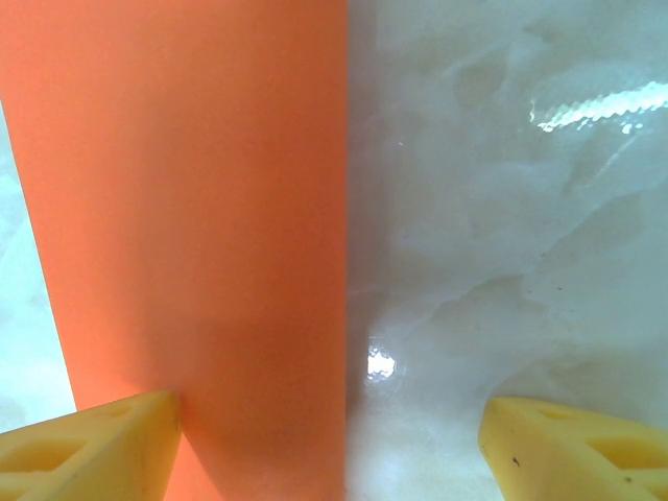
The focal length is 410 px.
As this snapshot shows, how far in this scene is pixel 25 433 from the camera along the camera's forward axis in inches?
2.76

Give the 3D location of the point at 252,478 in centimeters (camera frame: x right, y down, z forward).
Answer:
(-1.9, 5.3, 9.6)

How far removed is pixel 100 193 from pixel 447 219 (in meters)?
0.069

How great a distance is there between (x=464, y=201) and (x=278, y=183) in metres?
0.035

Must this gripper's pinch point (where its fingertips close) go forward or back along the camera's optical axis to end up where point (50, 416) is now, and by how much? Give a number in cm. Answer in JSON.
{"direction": "forward", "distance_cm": 3.0}

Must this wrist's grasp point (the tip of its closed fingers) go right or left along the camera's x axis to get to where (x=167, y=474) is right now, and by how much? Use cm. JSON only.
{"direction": "left", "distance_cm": 3.7}

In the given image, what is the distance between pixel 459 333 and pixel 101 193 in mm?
78

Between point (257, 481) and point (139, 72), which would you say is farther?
point (257, 481)

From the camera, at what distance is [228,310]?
0.272ft

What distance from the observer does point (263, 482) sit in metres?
0.096

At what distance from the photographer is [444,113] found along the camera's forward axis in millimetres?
73

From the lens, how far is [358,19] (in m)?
0.071

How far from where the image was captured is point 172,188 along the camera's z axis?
0.078 m

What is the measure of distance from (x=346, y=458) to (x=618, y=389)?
62mm

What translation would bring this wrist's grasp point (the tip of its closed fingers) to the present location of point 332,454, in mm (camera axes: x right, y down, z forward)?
(-1, 11, 2)

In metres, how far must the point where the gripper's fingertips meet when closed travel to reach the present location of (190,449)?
0.036

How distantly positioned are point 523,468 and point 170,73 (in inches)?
3.85

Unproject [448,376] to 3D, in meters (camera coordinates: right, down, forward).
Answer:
(0.025, 0.026, 0.088)

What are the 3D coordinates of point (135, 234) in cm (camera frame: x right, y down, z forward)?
(-4.0, -0.4, 8.2)

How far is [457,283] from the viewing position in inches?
3.22

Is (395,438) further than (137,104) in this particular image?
Yes

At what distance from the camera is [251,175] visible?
0.075 meters

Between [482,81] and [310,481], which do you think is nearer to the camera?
[482,81]

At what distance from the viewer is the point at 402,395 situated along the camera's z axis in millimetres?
92

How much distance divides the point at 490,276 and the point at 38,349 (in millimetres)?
122
